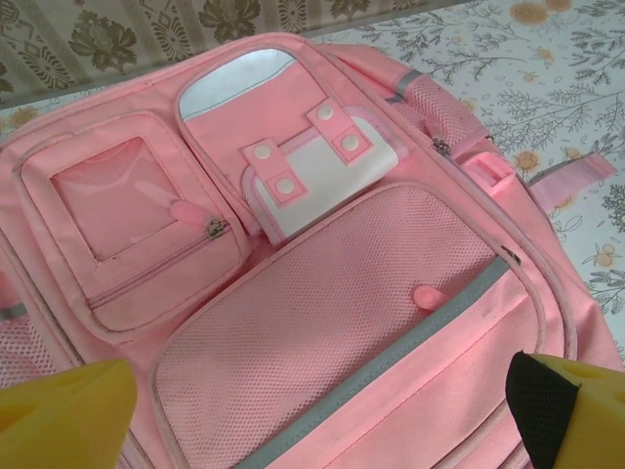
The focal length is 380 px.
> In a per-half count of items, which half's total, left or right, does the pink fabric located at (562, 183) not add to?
left
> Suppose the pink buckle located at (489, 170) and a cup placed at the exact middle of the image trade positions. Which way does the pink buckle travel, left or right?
left
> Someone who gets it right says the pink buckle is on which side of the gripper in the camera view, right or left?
right
